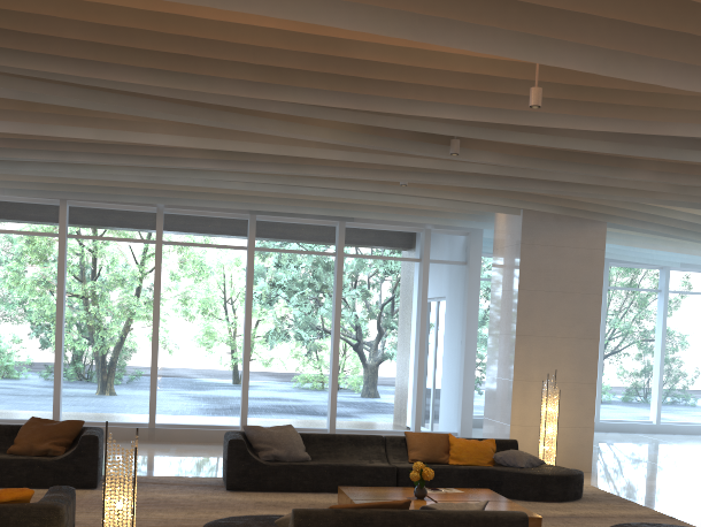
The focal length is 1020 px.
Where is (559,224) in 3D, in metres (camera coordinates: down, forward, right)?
(-0.53, 14.10, 2.88)

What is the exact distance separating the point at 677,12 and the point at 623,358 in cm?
1580

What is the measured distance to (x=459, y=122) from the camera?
877 cm

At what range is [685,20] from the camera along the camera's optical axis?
6.15 meters

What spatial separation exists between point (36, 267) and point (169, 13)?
9.09 metres

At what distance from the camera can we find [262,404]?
15.9 meters

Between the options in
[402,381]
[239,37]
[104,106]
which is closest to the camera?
[239,37]

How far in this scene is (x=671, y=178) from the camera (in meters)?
10.5

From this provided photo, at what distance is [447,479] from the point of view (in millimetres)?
11269

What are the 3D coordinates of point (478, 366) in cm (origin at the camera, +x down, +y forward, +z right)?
(208, 2054, 260)

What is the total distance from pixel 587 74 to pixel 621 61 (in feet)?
4.12

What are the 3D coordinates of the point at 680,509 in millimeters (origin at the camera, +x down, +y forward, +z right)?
(2739, 11044, 3713)

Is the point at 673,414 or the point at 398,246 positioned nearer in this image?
the point at 398,246

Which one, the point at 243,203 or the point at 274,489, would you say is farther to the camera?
the point at 243,203

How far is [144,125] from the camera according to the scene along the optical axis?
1005 centimetres

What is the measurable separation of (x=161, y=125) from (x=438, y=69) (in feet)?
10.9

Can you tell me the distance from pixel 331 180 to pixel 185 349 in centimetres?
467

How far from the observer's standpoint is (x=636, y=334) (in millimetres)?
21160

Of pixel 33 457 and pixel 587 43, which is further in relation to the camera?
pixel 33 457

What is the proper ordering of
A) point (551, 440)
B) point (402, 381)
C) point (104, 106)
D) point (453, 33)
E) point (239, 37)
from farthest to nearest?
1. point (402, 381)
2. point (551, 440)
3. point (104, 106)
4. point (239, 37)
5. point (453, 33)

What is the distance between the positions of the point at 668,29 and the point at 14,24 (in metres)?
4.20

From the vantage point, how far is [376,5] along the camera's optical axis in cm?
580

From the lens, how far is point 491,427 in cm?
1465
